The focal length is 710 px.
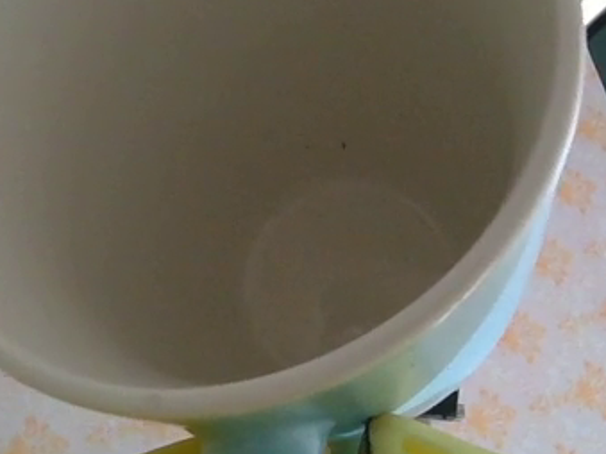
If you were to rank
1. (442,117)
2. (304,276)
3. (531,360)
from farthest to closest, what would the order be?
(531,360), (304,276), (442,117)

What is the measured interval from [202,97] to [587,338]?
0.726 meters

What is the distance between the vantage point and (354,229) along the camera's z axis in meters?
0.144

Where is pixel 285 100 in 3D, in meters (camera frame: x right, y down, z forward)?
(-0.004, -0.025, 0.136)

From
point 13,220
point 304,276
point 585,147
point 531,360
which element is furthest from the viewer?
point 585,147

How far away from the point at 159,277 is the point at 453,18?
0.068 m

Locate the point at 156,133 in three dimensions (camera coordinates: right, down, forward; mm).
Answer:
(-27, -17, 127)

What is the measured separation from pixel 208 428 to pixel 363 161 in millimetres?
85

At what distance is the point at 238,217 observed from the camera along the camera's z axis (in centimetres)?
14.4

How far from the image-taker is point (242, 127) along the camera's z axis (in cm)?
13.7

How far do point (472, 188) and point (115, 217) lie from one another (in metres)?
0.064

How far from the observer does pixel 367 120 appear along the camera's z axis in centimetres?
13.6

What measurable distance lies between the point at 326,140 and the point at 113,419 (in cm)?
55.7

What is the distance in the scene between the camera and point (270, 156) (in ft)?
0.467

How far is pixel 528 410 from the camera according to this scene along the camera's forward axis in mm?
729

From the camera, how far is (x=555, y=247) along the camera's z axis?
790mm

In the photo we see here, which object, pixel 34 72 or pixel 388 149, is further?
pixel 388 149

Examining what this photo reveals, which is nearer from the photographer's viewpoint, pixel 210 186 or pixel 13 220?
pixel 13 220

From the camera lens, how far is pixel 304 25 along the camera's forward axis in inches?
4.89

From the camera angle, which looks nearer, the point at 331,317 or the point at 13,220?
the point at 13,220

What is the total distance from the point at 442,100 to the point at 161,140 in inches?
2.01

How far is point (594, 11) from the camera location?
7.734 feet

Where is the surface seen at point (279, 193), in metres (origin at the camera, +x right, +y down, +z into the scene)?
(-0.005, -0.007, 0.147)
